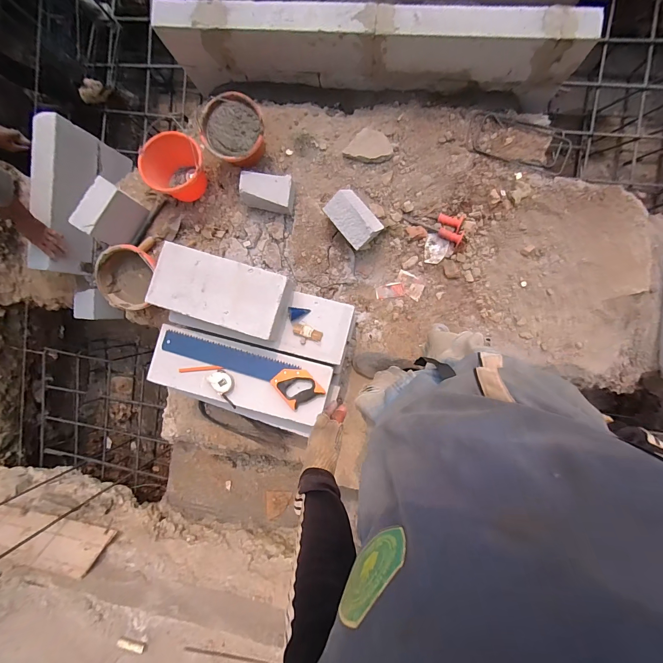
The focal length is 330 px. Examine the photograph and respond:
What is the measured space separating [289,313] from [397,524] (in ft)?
2.77

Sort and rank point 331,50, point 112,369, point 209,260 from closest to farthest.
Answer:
point 209,260
point 331,50
point 112,369

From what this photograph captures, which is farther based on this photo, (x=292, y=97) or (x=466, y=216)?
(x=292, y=97)

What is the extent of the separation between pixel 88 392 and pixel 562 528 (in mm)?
2819

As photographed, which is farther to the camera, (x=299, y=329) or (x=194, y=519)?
(x=194, y=519)

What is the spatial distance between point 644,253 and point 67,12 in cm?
268.5

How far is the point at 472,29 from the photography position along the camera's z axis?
1.12 metres

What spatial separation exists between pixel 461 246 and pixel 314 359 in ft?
2.46

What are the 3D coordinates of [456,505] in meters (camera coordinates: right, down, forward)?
(0.092, 0.128, 0.244)

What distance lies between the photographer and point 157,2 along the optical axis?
118.3cm

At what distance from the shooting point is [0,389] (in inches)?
72.50

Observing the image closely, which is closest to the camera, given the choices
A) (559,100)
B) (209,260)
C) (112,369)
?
(209,260)

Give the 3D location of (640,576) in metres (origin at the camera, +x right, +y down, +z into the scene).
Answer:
(0.136, 0.108, 0.146)

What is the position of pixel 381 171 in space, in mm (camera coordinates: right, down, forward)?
(198, -642, 1326)

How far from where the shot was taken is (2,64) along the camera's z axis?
4.763 feet

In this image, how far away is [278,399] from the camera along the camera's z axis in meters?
1.07

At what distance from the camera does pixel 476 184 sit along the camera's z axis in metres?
1.30

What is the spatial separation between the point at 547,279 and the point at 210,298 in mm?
1224

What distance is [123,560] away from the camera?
141.5 centimetres

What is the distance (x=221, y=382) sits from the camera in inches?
41.55

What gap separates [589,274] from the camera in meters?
1.23

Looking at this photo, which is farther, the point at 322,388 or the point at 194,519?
the point at 194,519

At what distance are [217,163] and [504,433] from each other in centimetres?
151.2
